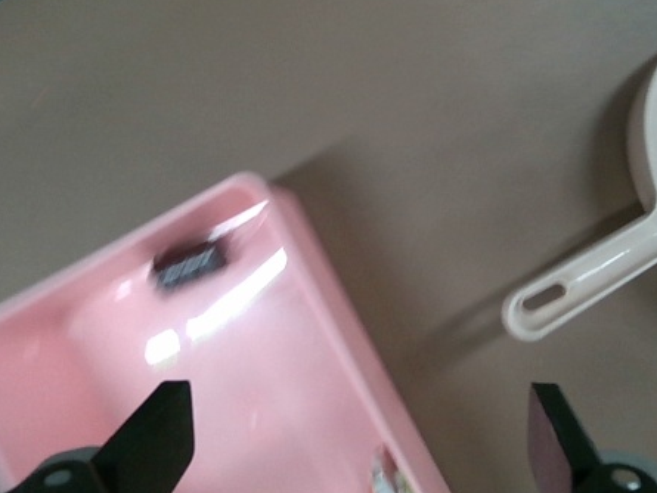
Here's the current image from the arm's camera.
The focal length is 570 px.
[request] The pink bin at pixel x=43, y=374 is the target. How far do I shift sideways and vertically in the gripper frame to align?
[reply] Aligning the claw with the pink bin at pixel x=43, y=374 in gripper coordinates takes 257 millimetres left and 92 millimetres down.
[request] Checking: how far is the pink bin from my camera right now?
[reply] The pink bin sits about 427 millimetres away.
